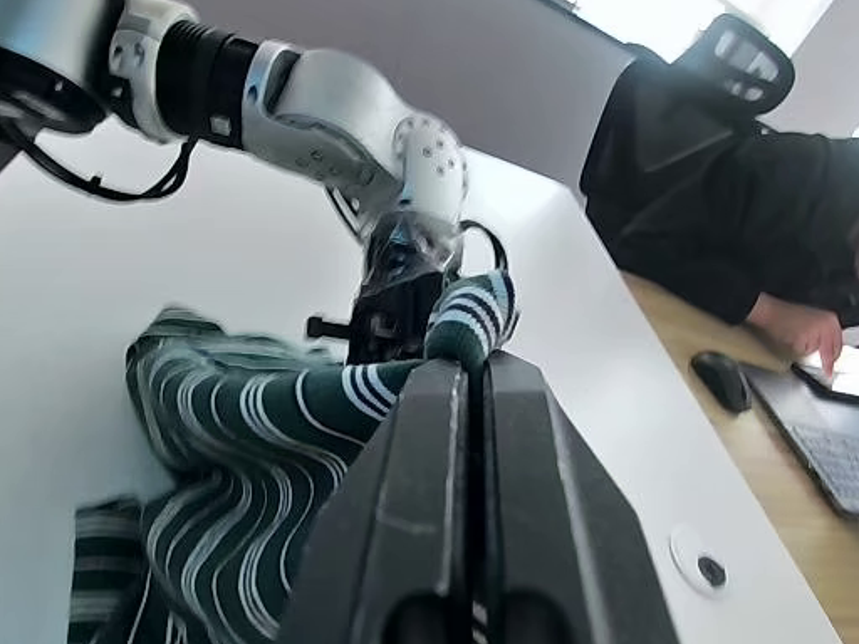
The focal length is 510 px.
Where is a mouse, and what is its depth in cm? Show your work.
Position in the image: (722, 374)
Edge pixels: (704, 353), (748, 408)
Apparent size = √((748 − 704)² + (408 − 353)²) = 70 px
True size ≈ 9.7 cm
Depth = focal length × true size ÷ apparent size = 510 × 9.7 ÷ 70 = 70.7 cm
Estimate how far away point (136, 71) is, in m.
0.256
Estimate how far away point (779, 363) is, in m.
0.914
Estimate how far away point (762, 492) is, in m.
0.592
